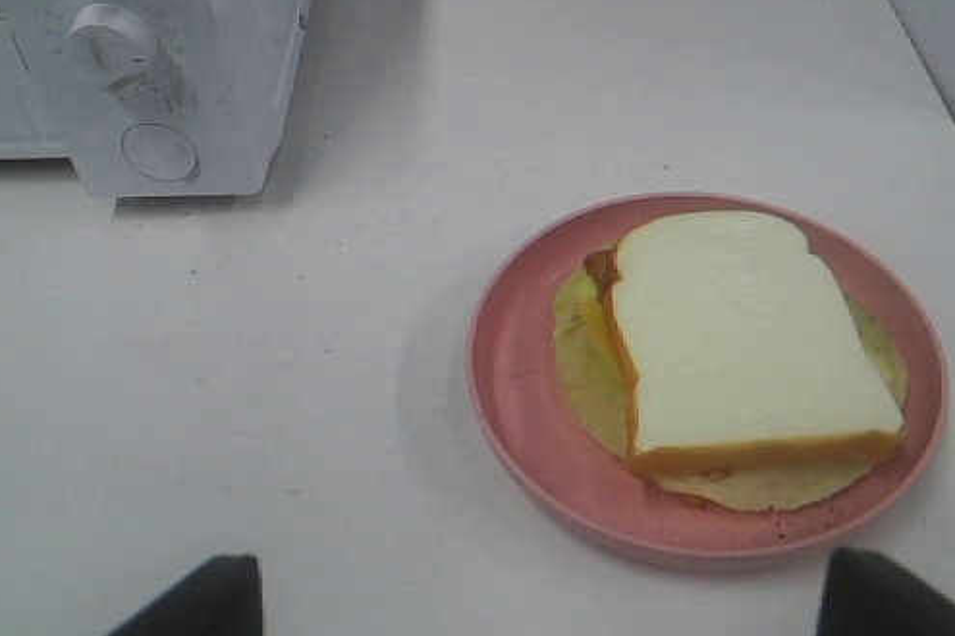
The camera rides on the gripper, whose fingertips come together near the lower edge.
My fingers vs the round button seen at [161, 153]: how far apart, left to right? 18.3 centimetres to the left
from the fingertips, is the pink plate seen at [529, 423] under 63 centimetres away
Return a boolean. True
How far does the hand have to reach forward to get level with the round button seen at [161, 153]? 40.1 centimetres
